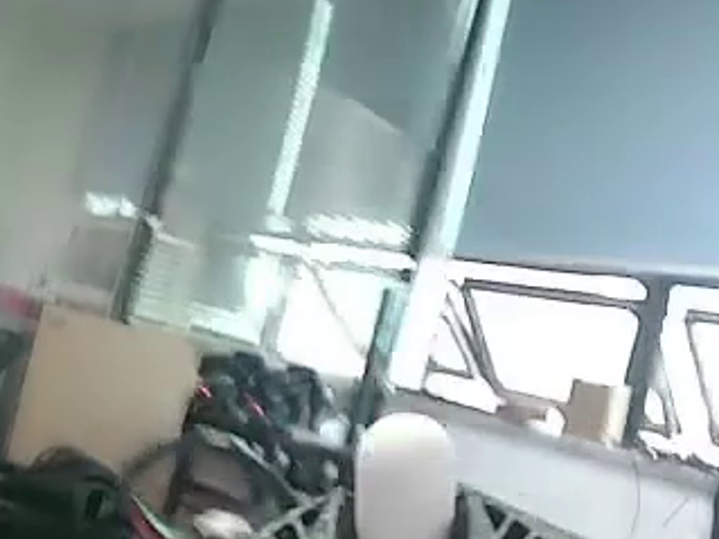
Input: I'd like the distance from the camera to point 600,30. Measure in m.
Output: Roughly 3.03 metres.
Input: Where along the depth axis is point 598,213, counting from the camera? Measure in m.
Output: The camera is 2.78 metres from point 598,213.
Input: How far from the camera would you say point 530,80 is? Measure in m.
Output: The camera is 3.18 metres from point 530,80.
Input: In this picture, how far from the camera is point 341,122? Measure in m.
Output: That's 3.31 metres.
Input: Estimate depth: point 30,226. Measure in m.
Output: Point 30,226 sits about 2.85 metres away.
